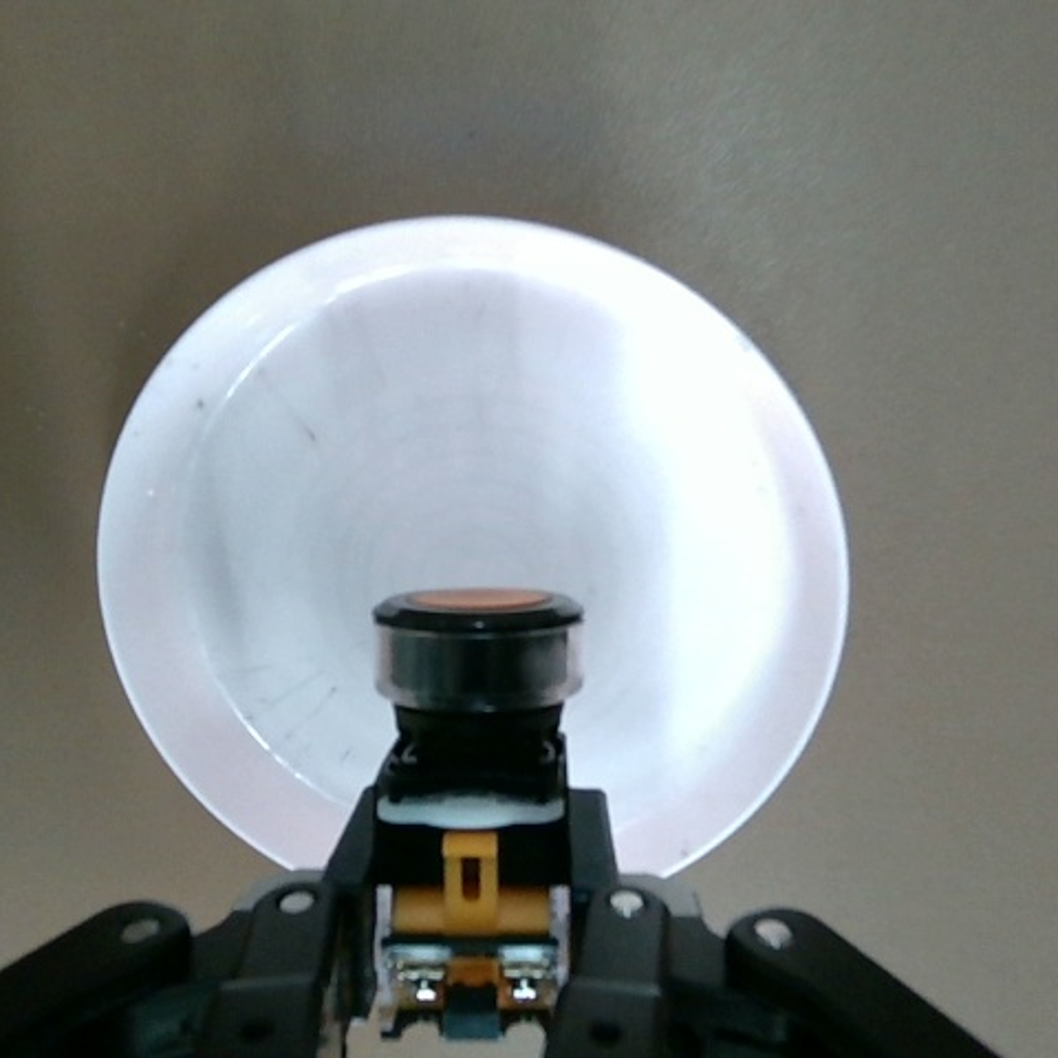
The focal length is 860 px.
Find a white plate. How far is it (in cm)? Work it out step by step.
Pixel: (439, 402)
Edge pixels: (100, 536), (844, 550)
Apparent size = sqrt((844 - 100)^2 + (550 - 536)^2) = 744 px
Physical size: about 18.2 cm
Distance from the camera = focal length * physical size / apparent size = 860 * 18.2 / 744 = 21.0 cm
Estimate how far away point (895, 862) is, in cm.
24.8
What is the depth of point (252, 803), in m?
0.232
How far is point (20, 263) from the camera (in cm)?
20.6
